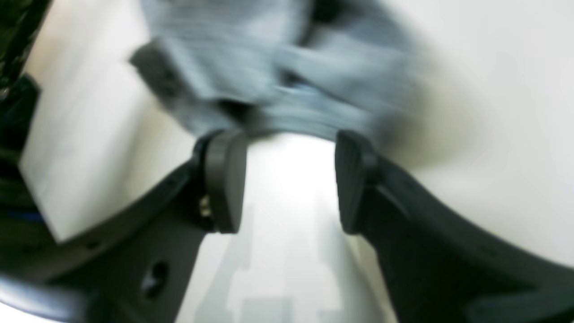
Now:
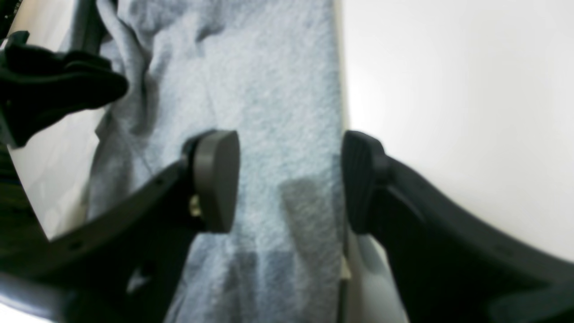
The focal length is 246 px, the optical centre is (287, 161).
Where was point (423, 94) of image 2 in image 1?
[449, 70]
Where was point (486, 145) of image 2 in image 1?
[521, 107]
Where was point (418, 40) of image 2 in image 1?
[437, 25]
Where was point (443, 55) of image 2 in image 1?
[463, 34]
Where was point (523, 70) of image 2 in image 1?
[544, 36]
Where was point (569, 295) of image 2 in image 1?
on the gripper
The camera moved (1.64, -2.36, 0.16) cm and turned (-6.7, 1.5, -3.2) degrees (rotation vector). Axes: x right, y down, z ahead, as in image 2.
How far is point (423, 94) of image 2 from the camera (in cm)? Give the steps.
Match in image 1: (449, 70)
Lens distortion: small
With the camera's turn undone = (449, 70) rotated by (6.7, -1.5, 3.2) degrees = (453, 47)
Shift in y = 47 - 94 = -47 px
Pixels from centre = 47 - 161 = -114 px
Depth = (focal length * move down - pixels from centre * move ahead) / shift = (246 * (-2.36) - (-114) * 0.16) / (-47) = (-580.56 - (-18.24)) / (-47) = -562.32 / (-47) = 12.0 cm
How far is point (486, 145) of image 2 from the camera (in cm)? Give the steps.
Match in image 1: (521, 107)
Lens distortion: small
With the camera's turn undone = (521, 107) rotated by (6.7, -1.5, 3.2) degrees = (519, 91)
Shift in y = 91 - 145 = -54 px
Pixels from centre = 91 - 161 = -70 px
Depth = (focal length * move down - pixels from centre * move ahead) / shift = (246 * (-2.36) - (-70) * 0.16) / (-54) = (-580.56 - (-11.2)) / (-54) = -569.36 / (-54) = 10.5 cm
